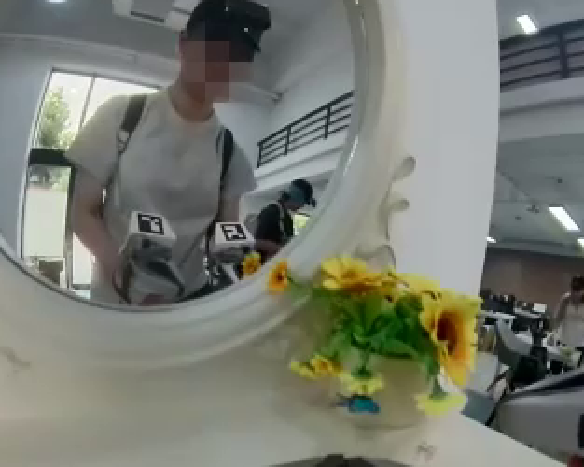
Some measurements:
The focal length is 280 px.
The spot at (x=349, y=195) from the spot at (x=450, y=382), distance? Answer in cm.

Around 23.6 centimeters.

The spot at (x=428, y=226) from the spot at (x=241, y=367), distance? Answer in cm.

Around 35.1 centimeters.

The spot at (x=542, y=137) from the spot at (x=273, y=290), distance? Answer in cm.

Around 312.5 centimeters.

Is the spot at (x=428, y=226) nearer the camera than the spot at (x=349, y=195), or is it the reverse?

The spot at (x=349, y=195).

The spot at (x=542, y=137) is less than 90 centimeters from camera, true?

No

